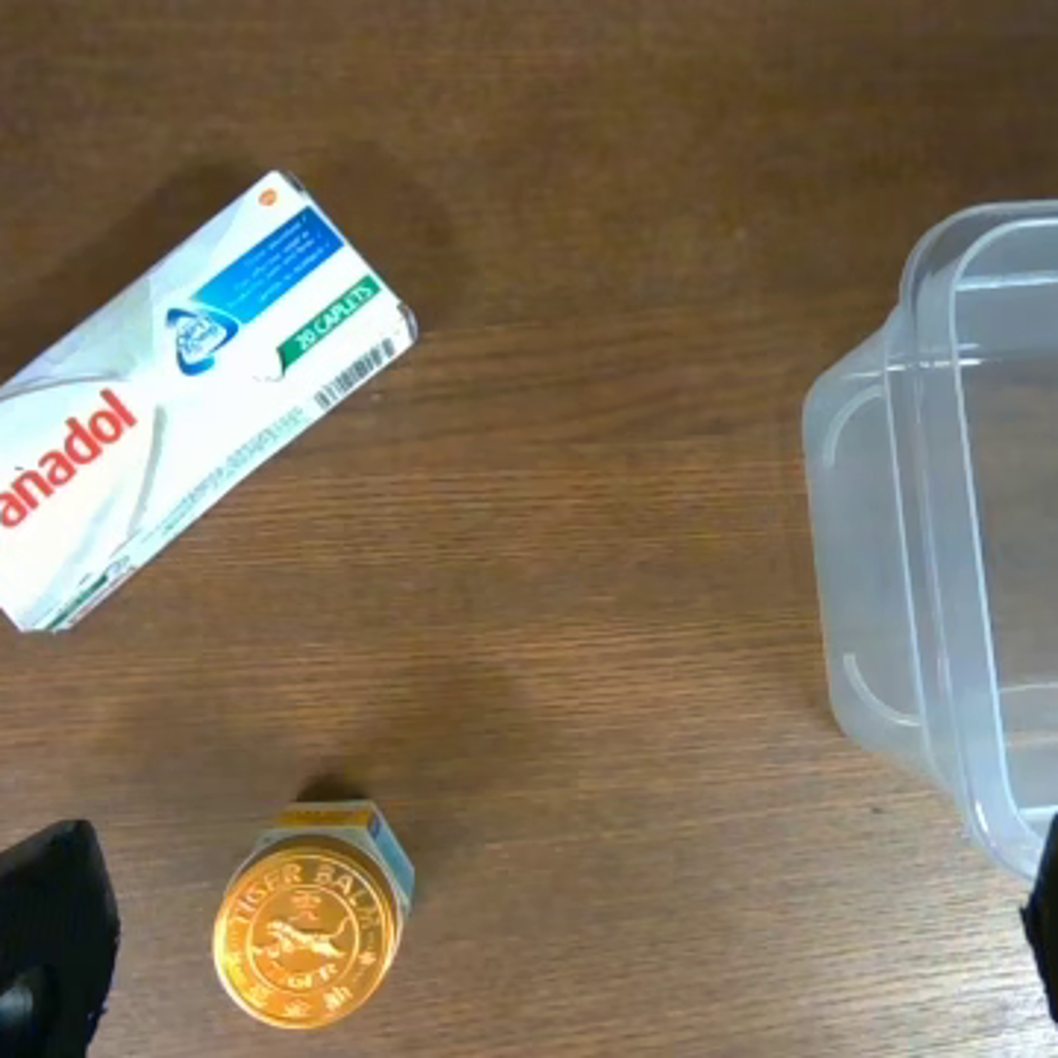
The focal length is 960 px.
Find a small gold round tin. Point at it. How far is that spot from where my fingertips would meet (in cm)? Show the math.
Where the fingertips would meet: at (572, 869), depth: about 9.5 cm
Small gold round tin: at (312, 938), depth: about 20.3 cm
Forward = object depth - fingertip depth = 20.3 - 9.5 = 10.8 cm
Right of the fingertips: about -5.7 cm
Down from the fingertips: about 5.3 cm
Distance = sqrt(forward^2 + right^2 + down^2) = sqrt(10.8^2 + (-5.7)^2 + 5.3^2) = 13.3 cm
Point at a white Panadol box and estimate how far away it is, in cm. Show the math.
Location: (157, 442)
Edges: (88, 321), (228, 491)
Apparent size = sqrt((228 - 88)^2 + (491 - 321)^2) = 220 px
True size: about 5.2 cm
Depth = focal length * true size / apparent size = 960 * 5.2 / 220 = 22.7 cm
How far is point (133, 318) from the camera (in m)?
0.230
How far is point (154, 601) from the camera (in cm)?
25.5
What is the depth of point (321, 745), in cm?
25.8
